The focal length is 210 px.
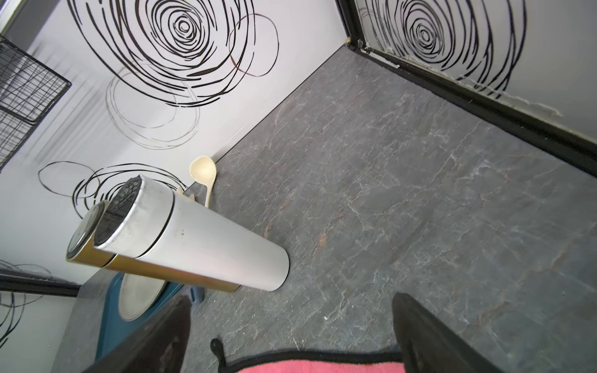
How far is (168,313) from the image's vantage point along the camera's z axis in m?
0.08

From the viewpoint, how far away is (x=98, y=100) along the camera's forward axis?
0.46 metres

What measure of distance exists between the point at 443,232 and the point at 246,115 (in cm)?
51.1

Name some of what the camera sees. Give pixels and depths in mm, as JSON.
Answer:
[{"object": "white thermos", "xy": [209, 248], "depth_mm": 208}]

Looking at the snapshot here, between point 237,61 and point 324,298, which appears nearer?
point 324,298

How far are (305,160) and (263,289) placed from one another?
0.727 ft

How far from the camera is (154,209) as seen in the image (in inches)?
6.69

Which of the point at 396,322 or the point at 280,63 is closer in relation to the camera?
the point at 396,322

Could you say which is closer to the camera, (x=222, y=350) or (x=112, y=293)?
(x=222, y=350)

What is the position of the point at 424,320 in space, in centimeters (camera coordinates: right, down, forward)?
(4.6, 4.4, 7.3)

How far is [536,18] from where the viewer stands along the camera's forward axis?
0.690ft

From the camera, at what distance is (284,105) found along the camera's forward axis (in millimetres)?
532

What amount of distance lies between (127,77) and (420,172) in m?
0.59

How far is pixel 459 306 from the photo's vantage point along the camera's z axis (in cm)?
19.9

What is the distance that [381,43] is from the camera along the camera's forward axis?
1.564ft

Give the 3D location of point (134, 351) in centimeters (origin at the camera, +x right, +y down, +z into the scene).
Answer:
(-4.6, 4.5, 6.1)

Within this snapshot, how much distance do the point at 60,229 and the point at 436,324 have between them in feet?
3.08

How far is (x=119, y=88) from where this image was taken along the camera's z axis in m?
0.46
